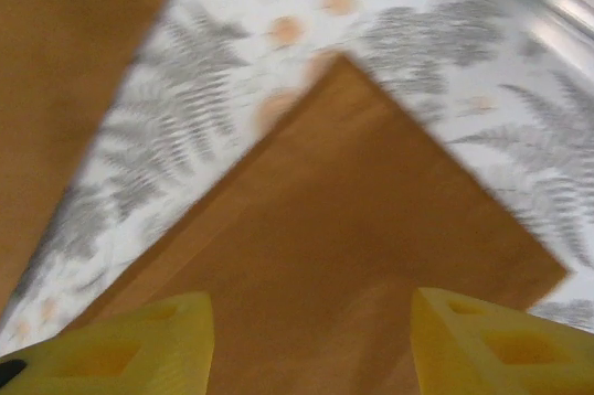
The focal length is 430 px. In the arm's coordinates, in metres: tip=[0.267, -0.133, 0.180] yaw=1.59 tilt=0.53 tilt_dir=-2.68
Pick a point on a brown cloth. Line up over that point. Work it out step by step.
Brown cloth: pixel (346, 211)
Going straight down, the gripper lands at: (378, 216)
Gap right in the picture ≈ -0.020 m
Gap up in the picture ≈ 0.003 m
Picture right, in the arm's axes = (cos(yaw), sin(yaw)) = (cos(1.59), sin(1.59)) = (-0.019, 1.000)
Picture up, in the arm's axes = (-sin(yaw), cos(yaw)) = (-1.000, -0.019)
Move = gap right × picture right + gap up × picture up = -0.020 × (-0.019, 1.000) + 0.003 × (-1.000, -0.019) = (-0.003, -0.020) m
Target = tip + move = (0.267, -0.133) + (-0.003, -0.020) = (0.264, -0.153) m
Distance to move = √((-0.003)² + (-0.020)²) = 0.02022 m
Lined up to begin with (within 0.02 m)? 0.02022 ≥ 0.02, so no
